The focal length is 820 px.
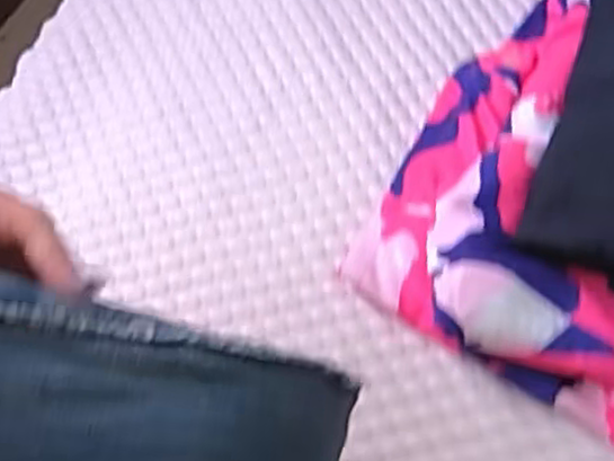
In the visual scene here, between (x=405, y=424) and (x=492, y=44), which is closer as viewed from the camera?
(x=405, y=424)

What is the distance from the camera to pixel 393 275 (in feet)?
1.871

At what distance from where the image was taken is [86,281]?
391 millimetres

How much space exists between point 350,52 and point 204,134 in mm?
144

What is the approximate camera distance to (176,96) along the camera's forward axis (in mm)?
663

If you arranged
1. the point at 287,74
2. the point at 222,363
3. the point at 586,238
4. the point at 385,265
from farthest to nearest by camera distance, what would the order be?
the point at 287,74
the point at 385,265
the point at 586,238
the point at 222,363

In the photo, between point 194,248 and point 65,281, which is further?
point 194,248

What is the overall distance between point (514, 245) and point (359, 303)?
0.115 m

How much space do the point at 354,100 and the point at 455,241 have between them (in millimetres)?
173

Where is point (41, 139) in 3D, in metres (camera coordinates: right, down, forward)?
(-0.209, -0.072, 0.664)

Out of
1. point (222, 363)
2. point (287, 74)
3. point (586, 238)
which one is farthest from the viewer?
point (287, 74)

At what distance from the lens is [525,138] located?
574mm

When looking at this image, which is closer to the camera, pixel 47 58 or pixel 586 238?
pixel 586 238

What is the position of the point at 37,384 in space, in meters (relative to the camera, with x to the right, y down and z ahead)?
(-0.117, 0.067, 0.364)

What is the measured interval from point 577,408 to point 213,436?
25.7cm

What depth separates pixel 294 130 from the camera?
2.113 ft

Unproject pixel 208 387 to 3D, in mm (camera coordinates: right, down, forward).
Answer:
(-45, 72, 381)

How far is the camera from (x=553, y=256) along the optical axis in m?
0.531

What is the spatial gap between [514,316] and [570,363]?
1.83 inches

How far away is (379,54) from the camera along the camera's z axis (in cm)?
68.1

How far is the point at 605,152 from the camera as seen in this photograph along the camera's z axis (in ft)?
1.742

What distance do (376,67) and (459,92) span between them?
0.073 metres

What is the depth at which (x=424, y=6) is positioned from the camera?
2.294 feet
